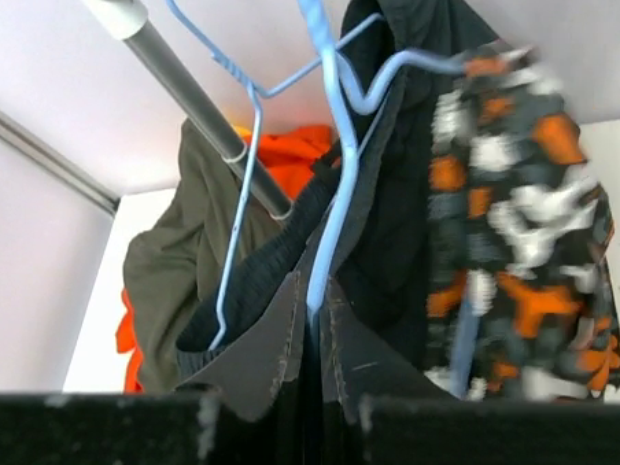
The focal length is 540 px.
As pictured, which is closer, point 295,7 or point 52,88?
point 295,7

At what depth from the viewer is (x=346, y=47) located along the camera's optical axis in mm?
409

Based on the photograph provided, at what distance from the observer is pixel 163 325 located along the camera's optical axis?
62.6cm

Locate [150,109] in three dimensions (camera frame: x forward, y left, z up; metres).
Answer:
(0.785, 0.230, 0.177)

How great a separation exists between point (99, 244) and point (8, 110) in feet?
0.97

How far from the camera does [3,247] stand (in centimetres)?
85.6

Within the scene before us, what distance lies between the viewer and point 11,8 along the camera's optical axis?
2.142 feet

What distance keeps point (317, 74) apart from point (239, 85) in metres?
0.11

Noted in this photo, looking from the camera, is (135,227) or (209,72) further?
(135,227)

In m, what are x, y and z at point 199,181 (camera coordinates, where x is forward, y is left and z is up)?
(0.669, 0.136, 0.062)

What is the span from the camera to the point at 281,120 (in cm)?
76.1

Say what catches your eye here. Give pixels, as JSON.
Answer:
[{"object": "blue hanger", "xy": [335, 196]}]

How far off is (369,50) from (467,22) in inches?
4.03

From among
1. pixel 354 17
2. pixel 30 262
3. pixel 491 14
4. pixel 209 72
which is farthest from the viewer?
pixel 30 262

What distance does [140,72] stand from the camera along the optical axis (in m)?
0.72

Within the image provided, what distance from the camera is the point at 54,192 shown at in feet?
3.13

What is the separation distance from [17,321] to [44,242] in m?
0.14

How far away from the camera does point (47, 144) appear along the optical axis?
91.5 centimetres
